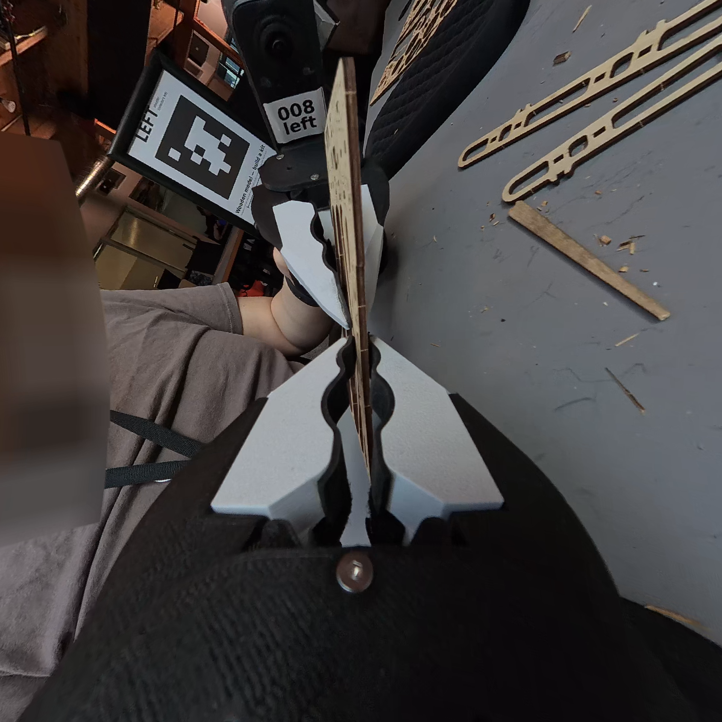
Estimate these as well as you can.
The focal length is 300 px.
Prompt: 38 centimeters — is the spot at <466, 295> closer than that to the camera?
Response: yes

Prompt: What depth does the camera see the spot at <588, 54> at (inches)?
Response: 6.2 inches

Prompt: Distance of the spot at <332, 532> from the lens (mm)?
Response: 185 millimeters

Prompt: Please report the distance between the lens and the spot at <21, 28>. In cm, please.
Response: 323.3 centimeters

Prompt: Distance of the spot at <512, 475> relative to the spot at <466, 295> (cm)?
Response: 12.2 centimeters

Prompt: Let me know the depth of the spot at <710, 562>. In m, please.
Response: 0.074 meters

